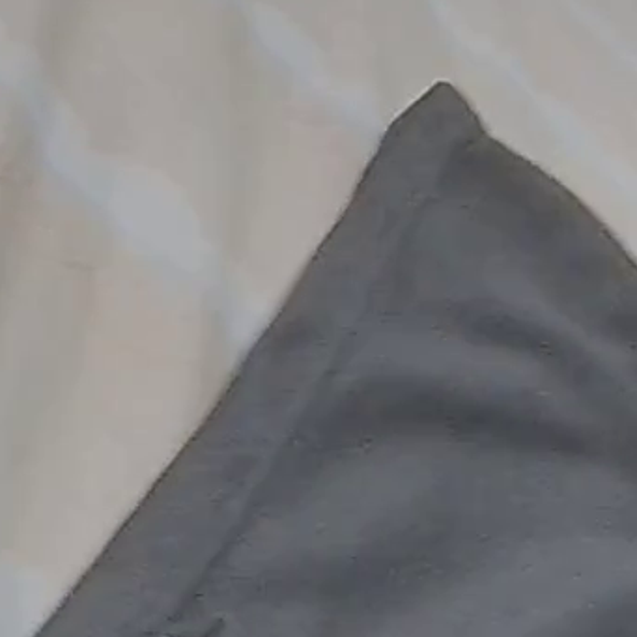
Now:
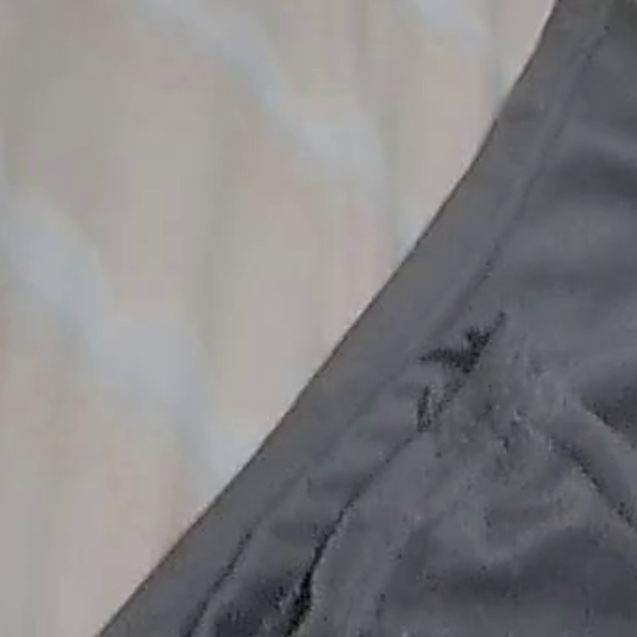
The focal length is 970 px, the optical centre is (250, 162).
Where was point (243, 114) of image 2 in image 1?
out of view
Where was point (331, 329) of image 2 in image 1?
out of view
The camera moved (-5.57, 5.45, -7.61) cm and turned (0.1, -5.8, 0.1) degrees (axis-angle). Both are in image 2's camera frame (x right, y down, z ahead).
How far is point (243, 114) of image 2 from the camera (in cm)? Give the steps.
In image 1: out of view, so can't triangulate
Estimated depth ≈ 21.4 cm
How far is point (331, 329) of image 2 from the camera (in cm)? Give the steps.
In image 1: out of view, so can't triangulate
Estimated depth ≈ 18.9 cm
